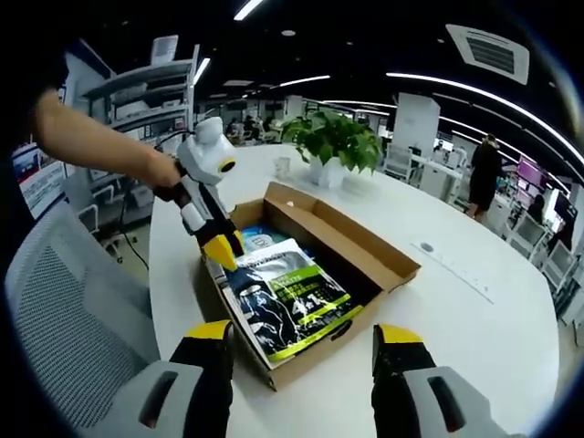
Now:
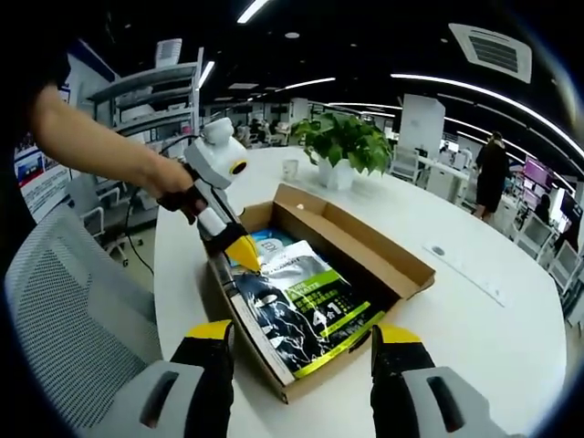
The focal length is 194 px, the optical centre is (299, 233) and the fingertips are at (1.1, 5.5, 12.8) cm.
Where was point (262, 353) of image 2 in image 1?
[253, 344]
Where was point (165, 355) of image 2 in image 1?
[162, 349]
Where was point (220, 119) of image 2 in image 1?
[211, 118]
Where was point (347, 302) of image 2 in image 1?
[326, 294]
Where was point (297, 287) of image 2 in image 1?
[280, 279]
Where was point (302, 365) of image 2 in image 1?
[278, 349]
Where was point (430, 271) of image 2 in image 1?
[415, 266]
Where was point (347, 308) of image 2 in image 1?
[326, 300]
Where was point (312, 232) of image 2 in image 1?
[301, 228]
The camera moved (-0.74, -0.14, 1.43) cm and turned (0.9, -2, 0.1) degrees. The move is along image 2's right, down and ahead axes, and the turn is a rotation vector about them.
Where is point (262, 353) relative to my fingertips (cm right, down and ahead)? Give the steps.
Same point in image 1: (253, 344)
Lens distortion: too large to triangulate
Depth by eye: about 15.0 cm
Right of the camera: about -3.4 cm
Down from the camera: about 11.0 cm
Offset = (right, down, depth) - fingertips = (-3.4, 11.0, 15.0) - (1.1, 5.5, 12.8) = (-4.5, 5.5, 2.2) cm
Is that point where the fingertips would close? no
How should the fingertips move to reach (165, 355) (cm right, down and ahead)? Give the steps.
Same point in image 1: (162, 349)
Lens distortion: too large to triangulate
Depth by eye: about 17.2 cm
Right of the camera: about -17.9 cm
Down from the camera: about 16.2 cm
Offset = (right, down, depth) - fingertips = (-17.9, 16.2, 17.2) - (1.1, 5.5, 12.8) = (-19.0, 10.7, 4.4) cm
Is that point where the fingertips would close? no
